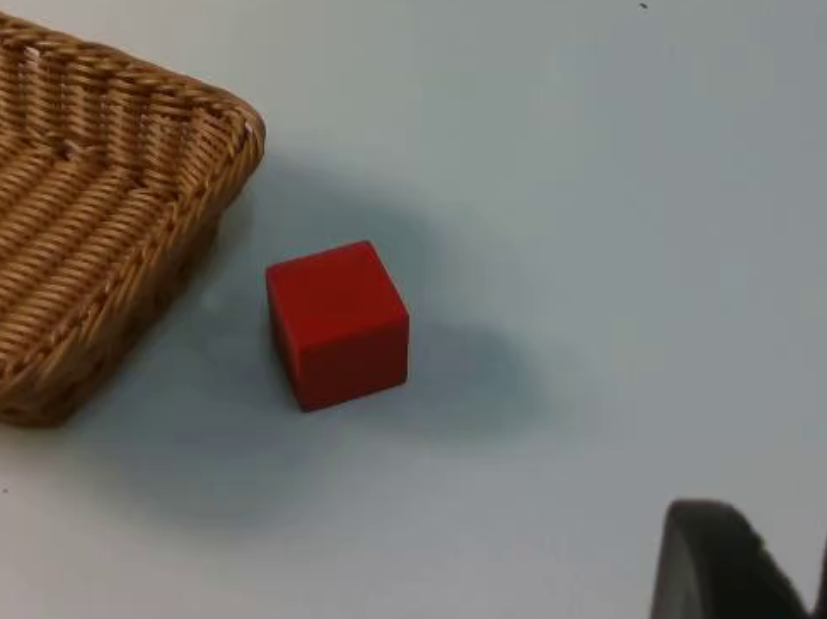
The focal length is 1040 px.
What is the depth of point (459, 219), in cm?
54.6
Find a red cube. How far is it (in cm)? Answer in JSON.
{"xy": [336, 306], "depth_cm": 43.8}
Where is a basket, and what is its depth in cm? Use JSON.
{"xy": [41, 178], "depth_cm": 54.8}
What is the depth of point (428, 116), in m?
0.603
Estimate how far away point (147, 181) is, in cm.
54.3
